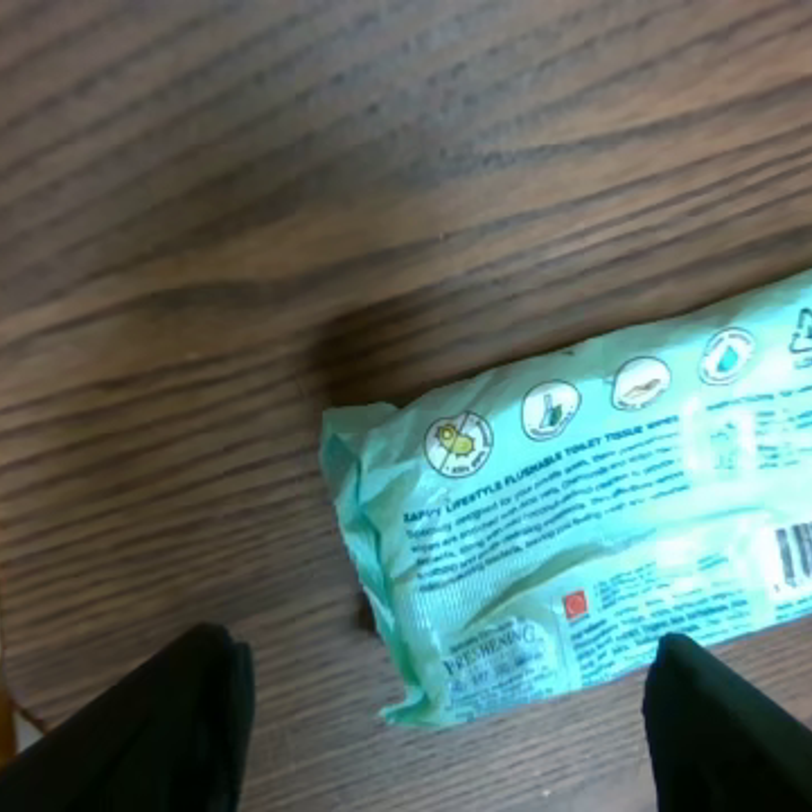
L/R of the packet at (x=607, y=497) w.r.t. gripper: right
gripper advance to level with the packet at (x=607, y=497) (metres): 0.051
